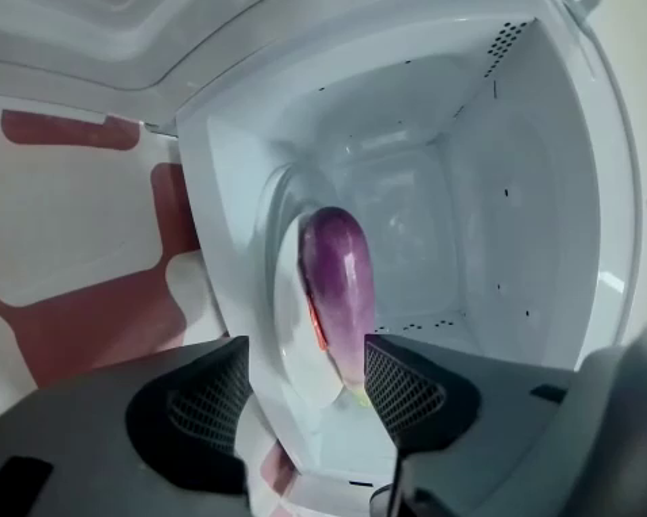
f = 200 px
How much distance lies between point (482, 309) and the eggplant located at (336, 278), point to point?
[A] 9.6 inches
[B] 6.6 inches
A
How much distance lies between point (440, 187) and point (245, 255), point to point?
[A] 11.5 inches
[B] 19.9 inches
A
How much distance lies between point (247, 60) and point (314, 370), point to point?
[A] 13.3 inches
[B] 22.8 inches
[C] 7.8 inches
C
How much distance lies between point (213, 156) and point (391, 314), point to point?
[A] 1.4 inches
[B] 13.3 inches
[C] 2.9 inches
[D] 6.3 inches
B
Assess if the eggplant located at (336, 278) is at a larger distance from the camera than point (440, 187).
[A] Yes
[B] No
B
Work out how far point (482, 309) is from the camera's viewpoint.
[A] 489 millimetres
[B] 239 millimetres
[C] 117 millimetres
B
